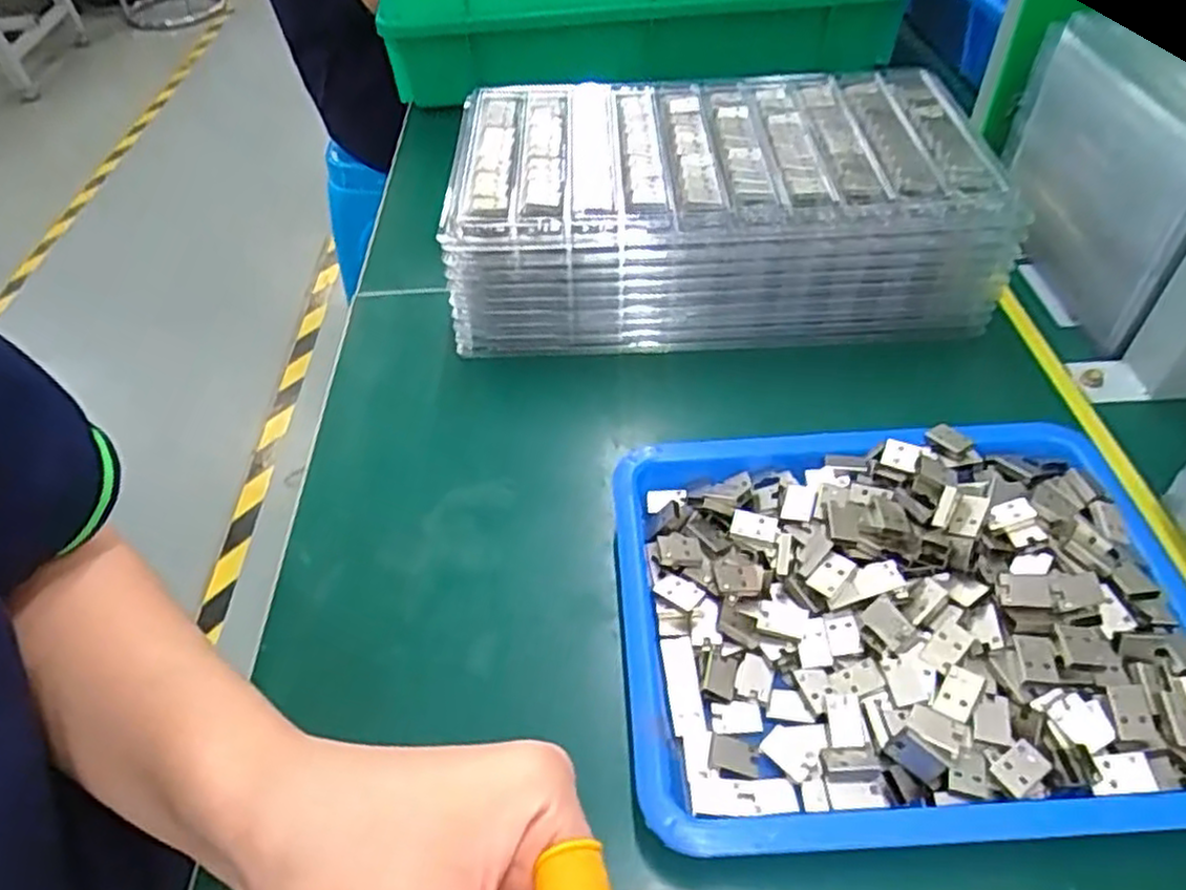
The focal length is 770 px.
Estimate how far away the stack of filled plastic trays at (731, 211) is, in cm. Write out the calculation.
Edges: (437, 234), (1024, 207)
Physical span ≈ 35.7 cm
Apparent span = sqrt((1024 - 437)^2 + (234 - 207)^2) = 588 px
Distance = focal length * physical span / apparent span = 770 * 35.7 / 588 = 46.8 cm
